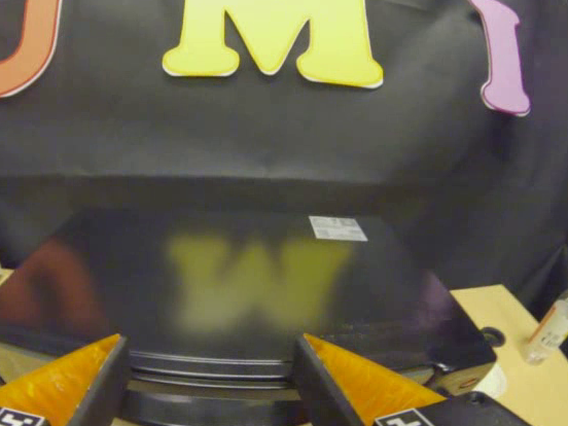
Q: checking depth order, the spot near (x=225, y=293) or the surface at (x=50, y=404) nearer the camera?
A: the surface at (x=50, y=404)
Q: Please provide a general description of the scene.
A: A glossy black object with a small white label stands in front of a dark backdrop decorated with large, colourful letters, which are reflected in its surface. Two gripper fingers with orange pads extend into view from the bottom of the image. A bottle is partly visible on a light-coloured surface at the right.
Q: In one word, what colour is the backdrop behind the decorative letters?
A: Black
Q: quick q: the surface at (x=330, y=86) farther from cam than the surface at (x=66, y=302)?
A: yes
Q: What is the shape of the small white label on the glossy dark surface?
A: Rectangular, appearing slanted
